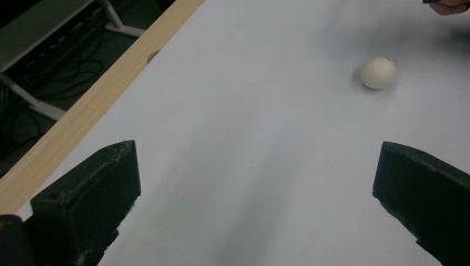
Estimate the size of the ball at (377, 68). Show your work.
True size ≈ 4.0 cm
Edges: (377, 57), (377, 89)
Size in the image = 89 − 57 = 32 px
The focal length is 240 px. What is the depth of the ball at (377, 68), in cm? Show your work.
Depth = focal length × true size ÷ size in the image = 240 × 4.0 ÷ 32 = 30.0 cm
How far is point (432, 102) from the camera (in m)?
0.300
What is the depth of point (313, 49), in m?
0.381
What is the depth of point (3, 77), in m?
1.252
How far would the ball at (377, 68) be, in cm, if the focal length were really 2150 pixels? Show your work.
Depth = focal length × true size ÷ size in the image = 2150 × 4.0 ÷ 32 = 268.8 cm
